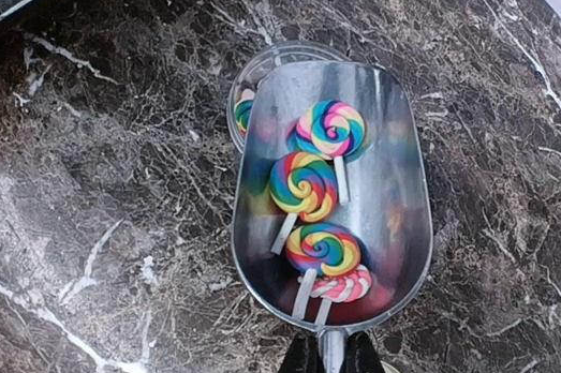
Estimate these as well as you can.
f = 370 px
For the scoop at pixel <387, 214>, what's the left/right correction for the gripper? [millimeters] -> 18 mm right
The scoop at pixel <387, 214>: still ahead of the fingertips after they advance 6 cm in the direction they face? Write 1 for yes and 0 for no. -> 0
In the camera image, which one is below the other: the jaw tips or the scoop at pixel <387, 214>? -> the jaw tips
